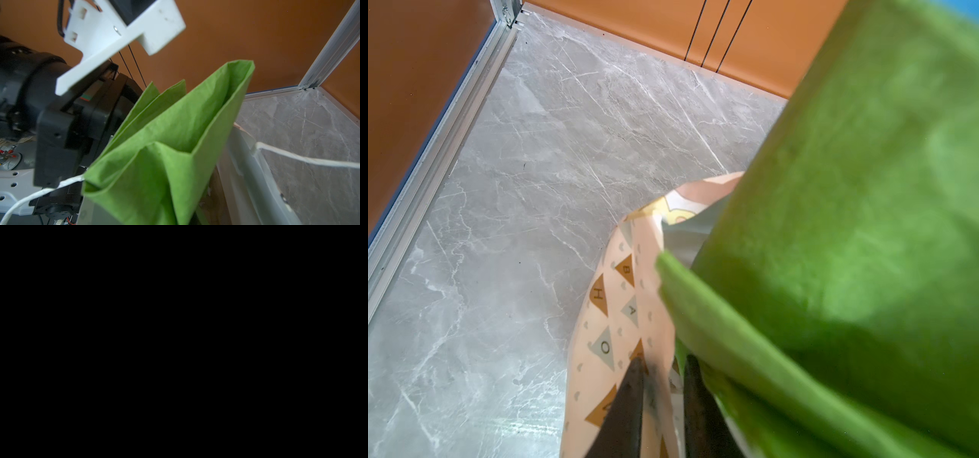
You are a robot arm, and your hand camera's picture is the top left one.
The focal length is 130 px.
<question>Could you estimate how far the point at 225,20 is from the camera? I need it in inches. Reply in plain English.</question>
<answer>From where the picture was taken, the point at 225,20 is about 13.3in away.</answer>
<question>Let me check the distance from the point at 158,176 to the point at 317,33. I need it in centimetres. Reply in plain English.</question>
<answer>Taking depth into account, the point at 158,176 and the point at 317,33 are 58.4cm apart.</answer>
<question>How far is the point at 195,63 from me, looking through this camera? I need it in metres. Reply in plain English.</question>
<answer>Along the camera's viewing axis, the point at 195,63 is 0.429m out.</answer>
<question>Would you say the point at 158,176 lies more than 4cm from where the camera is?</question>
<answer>Yes</answer>
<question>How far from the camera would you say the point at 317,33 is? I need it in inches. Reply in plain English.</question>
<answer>The camera is separated from the point at 317,33 by 14.8in.</answer>
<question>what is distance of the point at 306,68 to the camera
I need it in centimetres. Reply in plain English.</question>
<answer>The distance from the camera to the point at 306,68 is 46.2cm.</answer>
